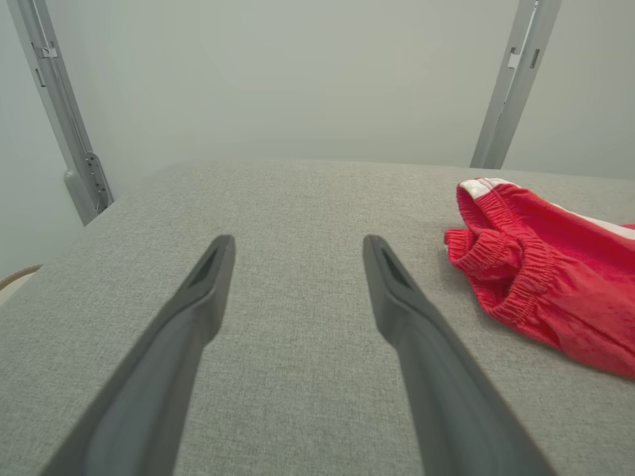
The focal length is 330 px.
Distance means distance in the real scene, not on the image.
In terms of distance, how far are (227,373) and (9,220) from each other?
638 mm

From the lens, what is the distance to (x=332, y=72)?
0.682m

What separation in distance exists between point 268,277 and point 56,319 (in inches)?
6.75

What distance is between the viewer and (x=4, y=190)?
1.733 feet

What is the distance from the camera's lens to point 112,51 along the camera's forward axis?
0.658 m

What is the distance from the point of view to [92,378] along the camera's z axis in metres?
0.197

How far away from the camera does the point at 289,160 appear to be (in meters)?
0.489

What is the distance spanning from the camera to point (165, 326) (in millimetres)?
69

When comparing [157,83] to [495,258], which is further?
[157,83]

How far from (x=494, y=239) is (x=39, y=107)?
83.1 centimetres

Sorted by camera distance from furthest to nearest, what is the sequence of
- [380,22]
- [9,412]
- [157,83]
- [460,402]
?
[157,83] > [380,22] > [9,412] > [460,402]

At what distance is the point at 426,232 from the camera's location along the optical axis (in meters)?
0.326

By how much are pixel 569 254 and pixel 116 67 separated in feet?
2.877

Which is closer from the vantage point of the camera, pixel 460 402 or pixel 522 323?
pixel 460 402

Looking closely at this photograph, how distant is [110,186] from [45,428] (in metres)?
0.862

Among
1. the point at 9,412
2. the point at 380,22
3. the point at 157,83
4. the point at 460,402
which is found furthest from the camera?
the point at 157,83

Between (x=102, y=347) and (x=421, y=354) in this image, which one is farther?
(x=102, y=347)

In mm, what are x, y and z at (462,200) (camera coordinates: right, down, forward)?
(124, -33, 290)

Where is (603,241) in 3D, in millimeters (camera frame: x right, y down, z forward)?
(197, 2, 236)

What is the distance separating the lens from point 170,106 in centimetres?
73.1

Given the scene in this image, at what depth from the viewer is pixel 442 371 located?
2.68 inches

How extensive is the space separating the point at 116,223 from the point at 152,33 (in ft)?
1.752

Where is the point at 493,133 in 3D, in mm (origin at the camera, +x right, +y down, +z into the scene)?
(388, -233, 746)
